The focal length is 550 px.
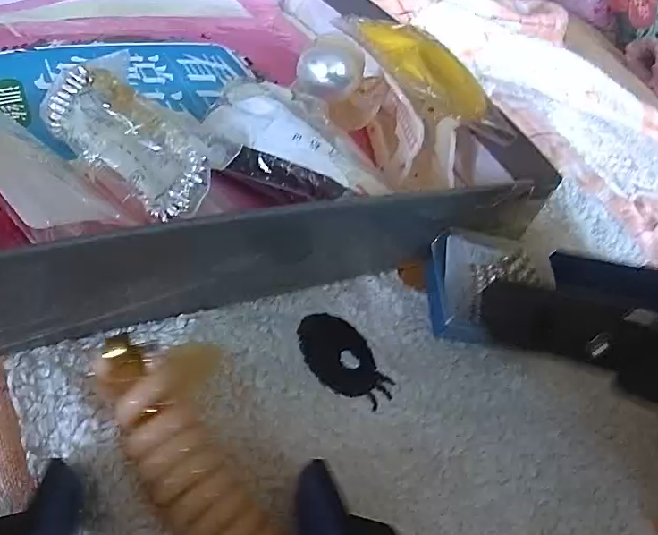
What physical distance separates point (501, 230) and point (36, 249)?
17.2 cm

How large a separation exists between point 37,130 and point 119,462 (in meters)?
0.125

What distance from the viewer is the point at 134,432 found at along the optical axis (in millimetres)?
107

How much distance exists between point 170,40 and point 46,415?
0.199 m

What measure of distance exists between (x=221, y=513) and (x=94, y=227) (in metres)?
0.083

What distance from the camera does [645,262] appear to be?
261 millimetres

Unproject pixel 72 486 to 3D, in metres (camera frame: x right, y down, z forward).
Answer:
(-0.050, 0.043, 0.094)

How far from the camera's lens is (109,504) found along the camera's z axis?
102 mm

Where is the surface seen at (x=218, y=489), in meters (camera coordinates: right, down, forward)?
(-0.021, 0.045, 0.104)

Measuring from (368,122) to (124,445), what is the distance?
0.149 metres

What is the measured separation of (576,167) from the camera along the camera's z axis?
303 mm

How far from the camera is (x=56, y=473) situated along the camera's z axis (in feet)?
0.304

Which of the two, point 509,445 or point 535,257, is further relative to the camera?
point 535,257

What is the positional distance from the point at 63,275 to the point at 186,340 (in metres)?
0.040

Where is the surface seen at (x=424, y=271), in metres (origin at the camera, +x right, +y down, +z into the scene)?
(0.034, 0.001, 0.193)

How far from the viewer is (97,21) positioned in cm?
24.1

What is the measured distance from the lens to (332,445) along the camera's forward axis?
0.438 ft

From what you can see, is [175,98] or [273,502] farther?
[175,98]

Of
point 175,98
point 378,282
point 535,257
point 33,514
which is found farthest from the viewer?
point 535,257

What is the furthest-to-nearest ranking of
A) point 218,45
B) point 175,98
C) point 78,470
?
point 218,45 > point 175,98 > point 78,470

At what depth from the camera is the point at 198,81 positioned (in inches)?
8.84

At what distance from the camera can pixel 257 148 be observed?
17.2 cm

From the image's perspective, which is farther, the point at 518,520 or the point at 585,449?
the point at 585,449
